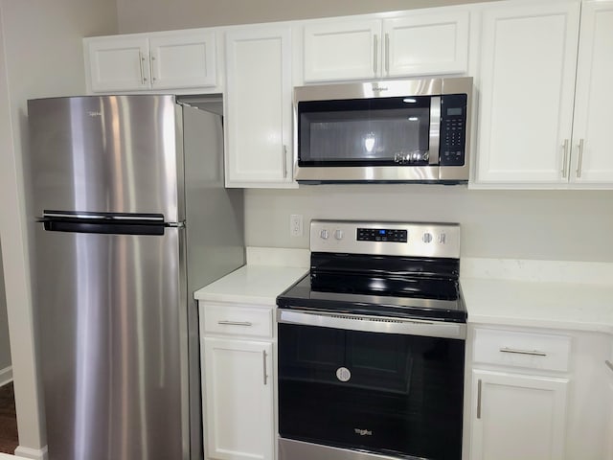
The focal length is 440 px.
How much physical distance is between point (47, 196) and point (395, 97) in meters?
1.58

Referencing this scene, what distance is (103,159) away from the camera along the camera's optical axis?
1.84 meters

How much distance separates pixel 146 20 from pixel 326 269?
5.95 feet

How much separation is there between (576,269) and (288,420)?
1538 mm

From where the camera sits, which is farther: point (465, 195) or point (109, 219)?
point (465, 195)

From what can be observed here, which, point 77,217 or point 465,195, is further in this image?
point 465,195

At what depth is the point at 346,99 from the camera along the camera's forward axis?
1946mm

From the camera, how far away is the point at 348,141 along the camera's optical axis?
1.98 m

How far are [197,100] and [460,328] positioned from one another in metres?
1.69

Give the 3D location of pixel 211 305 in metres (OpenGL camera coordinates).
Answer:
(-0.43, -0.34, -1.99)

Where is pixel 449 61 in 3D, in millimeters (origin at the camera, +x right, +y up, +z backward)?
(619, 727, -1896)

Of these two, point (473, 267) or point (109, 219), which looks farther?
point (473, 267)

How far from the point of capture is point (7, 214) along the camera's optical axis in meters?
2.02

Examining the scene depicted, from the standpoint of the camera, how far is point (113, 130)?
5.96 ft

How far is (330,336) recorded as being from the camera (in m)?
1.82

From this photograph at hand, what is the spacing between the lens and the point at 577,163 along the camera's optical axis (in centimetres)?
183

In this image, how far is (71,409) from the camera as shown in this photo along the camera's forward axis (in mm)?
2008

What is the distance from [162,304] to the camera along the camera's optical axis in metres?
1.87

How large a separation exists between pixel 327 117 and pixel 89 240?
1.17 m

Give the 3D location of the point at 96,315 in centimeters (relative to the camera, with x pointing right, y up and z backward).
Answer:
(-92, -37, -191)

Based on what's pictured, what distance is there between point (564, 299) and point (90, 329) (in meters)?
2.05
